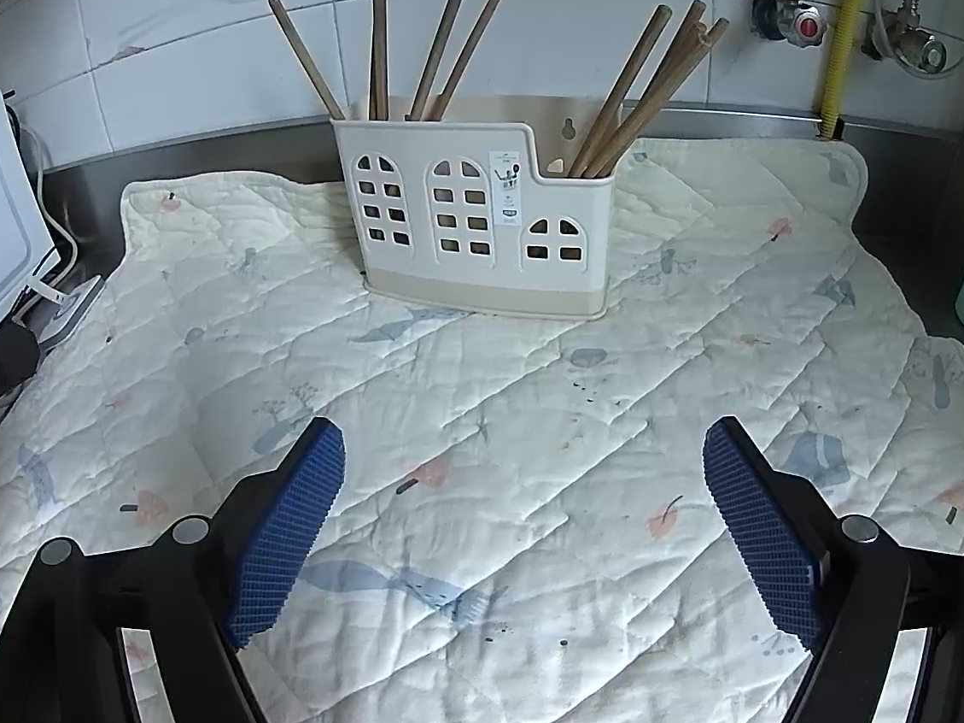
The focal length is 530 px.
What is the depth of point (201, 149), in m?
0.456
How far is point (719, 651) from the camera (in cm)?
17.4
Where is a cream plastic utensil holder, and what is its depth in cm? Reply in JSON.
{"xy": [462, 221], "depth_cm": 34.8}
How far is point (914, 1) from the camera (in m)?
0.315
